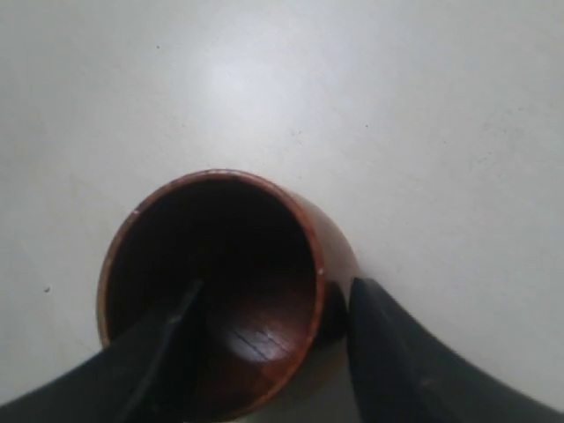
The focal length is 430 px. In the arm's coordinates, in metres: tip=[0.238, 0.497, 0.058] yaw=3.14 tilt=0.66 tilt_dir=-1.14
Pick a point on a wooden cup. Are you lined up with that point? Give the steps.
Wooden cup: pixel (275, 263)
Spot straight below the gripper: (326, 305)
Gap right in the image ≈ -0.017 m
Gap up in the image ≈ 0.016 m
Image right, in the arm's axes = (cos(yaw), sin(yaw)) = (cos(3.14), sin(3.14)) = (-1.000, 0.002)
Image up, in the arm's axes = (-sin(yaw), cos(yaw)) = (-0.002, -1.000)
Move = gap right × image right + gap up × image up = -0.017 × (-1.000, 0.002) + 0.016 × (-0.002, -1.000) = (0.017, -0.016) m
Target = tip + move = (0.238, 0.497) + (0.017, -0.016) = (0.255, 0.481) m
Length of the move = √(0.017² + (-0.016)²) = 0.023 m
Lined up (within 0.02 m)? 0.023 ≥ 0.02, so no
